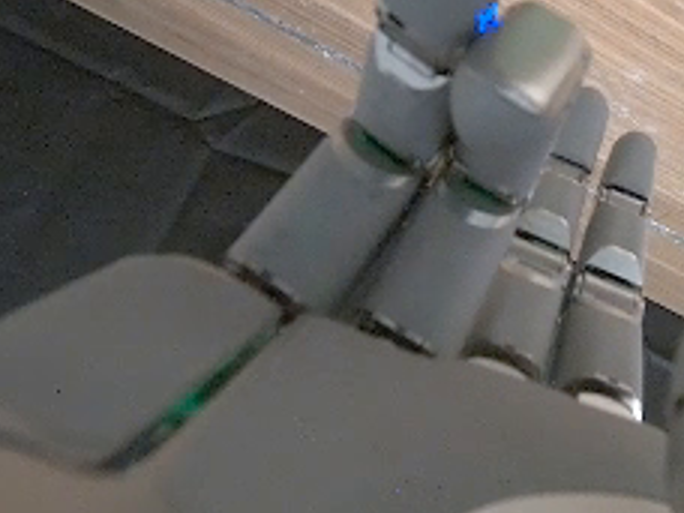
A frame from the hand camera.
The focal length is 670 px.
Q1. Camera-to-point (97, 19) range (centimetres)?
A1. 76.0

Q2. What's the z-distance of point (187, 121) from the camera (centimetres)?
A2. 75.3

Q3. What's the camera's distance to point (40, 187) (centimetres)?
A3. 74.9

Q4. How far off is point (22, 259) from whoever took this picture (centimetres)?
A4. 74.1

